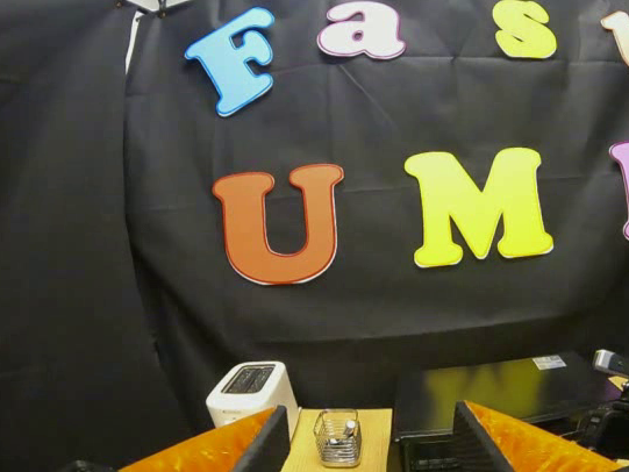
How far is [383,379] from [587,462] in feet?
2.445

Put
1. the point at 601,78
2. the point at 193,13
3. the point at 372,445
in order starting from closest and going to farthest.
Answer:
the point at 372,445, the point at 601,78, the point at 193,13

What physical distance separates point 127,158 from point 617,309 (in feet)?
4.216

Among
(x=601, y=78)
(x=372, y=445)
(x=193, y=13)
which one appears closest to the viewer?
(x=372, y=445)

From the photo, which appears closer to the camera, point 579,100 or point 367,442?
point 367,442

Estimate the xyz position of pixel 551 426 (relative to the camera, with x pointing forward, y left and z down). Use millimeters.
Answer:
(313, -266, 255)

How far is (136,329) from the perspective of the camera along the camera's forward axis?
0.772 meters

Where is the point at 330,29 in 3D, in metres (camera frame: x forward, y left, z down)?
(0.809, -0.017, -0.594)

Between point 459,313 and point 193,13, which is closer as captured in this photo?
point 459,313

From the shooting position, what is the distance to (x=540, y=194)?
71.0cm

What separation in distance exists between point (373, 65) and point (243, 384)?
81.3cm

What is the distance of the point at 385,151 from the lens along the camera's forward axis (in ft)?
2.555

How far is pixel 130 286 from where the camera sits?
78.2cm

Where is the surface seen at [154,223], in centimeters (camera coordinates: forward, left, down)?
(83.6, 38.9, -3.6)

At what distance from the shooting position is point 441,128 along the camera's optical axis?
0.760 metres

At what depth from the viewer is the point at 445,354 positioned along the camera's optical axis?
72.3 cm

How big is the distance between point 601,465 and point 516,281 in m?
0.732

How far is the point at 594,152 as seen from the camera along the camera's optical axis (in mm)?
686

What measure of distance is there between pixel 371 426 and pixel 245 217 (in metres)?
0.563

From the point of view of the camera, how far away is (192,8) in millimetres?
868

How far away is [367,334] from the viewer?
758mm

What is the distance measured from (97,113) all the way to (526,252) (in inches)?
41.36

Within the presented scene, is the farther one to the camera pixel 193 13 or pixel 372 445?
pixel 193 13
